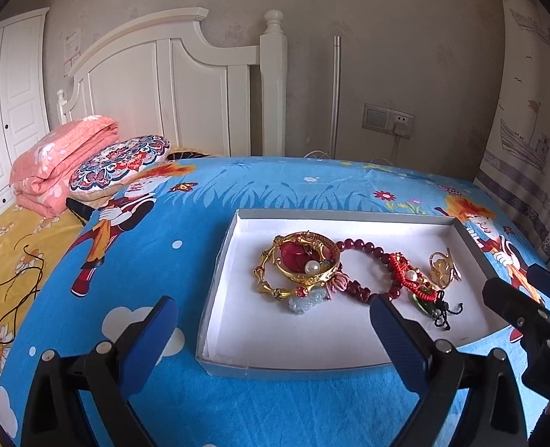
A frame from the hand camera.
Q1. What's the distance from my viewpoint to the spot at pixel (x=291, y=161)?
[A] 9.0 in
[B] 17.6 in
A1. B

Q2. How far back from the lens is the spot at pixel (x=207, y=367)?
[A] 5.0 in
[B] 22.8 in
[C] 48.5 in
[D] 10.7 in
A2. A

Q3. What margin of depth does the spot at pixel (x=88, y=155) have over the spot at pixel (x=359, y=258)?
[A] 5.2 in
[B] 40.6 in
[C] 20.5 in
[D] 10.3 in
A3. C

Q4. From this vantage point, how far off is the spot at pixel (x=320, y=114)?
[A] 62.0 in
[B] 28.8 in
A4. B

